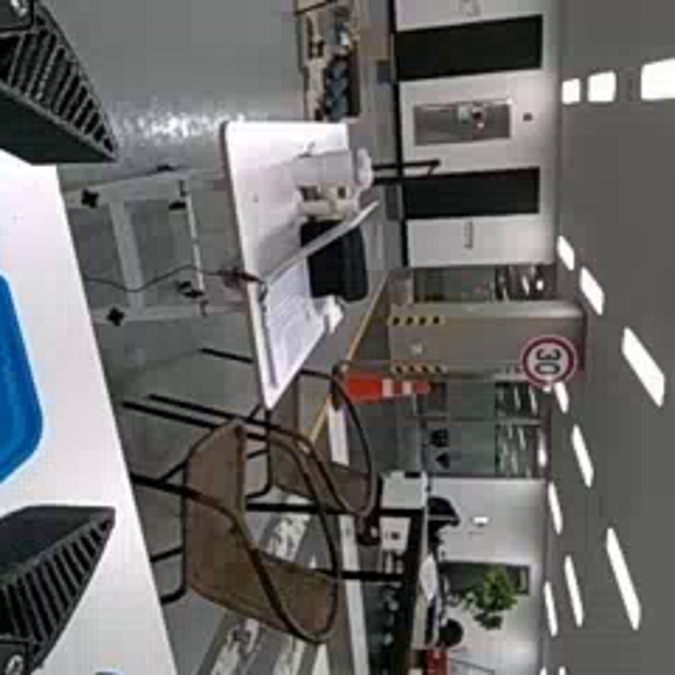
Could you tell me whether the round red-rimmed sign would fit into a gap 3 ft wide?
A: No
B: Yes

B

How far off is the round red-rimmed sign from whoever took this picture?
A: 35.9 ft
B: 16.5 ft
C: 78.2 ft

B

